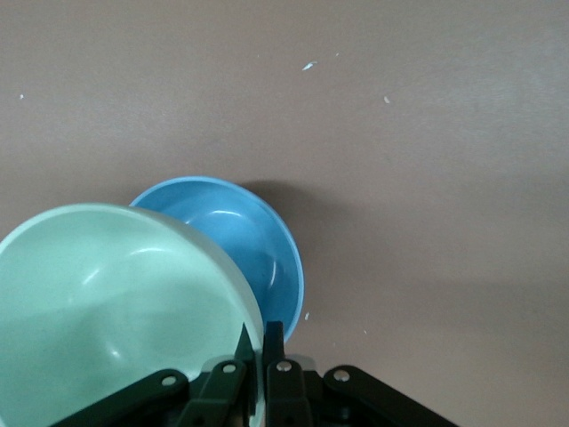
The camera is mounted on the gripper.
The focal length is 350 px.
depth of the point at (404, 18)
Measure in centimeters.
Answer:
Approximately 22.0 cm.
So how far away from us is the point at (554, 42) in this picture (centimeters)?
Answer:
20.8 cm.
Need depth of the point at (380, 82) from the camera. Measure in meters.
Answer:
Around 0.231 m.
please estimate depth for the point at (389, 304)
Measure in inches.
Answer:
10.1 in.
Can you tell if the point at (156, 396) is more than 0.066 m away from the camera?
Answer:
yes
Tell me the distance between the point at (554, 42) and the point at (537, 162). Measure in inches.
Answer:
2.8 in or so.
